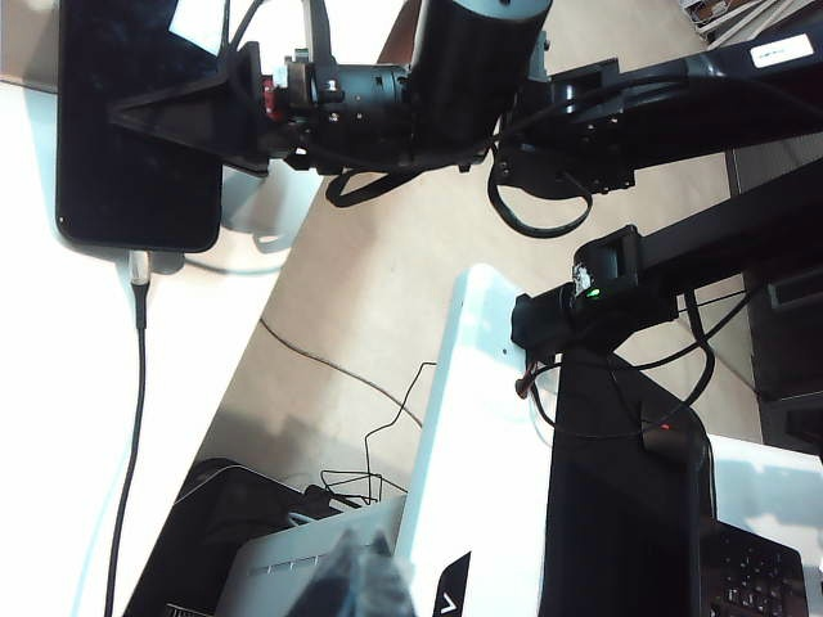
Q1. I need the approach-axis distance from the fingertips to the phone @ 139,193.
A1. Approx. 24.6 cm.

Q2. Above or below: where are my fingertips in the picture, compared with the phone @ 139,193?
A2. Below.

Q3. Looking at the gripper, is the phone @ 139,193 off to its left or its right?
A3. Left.

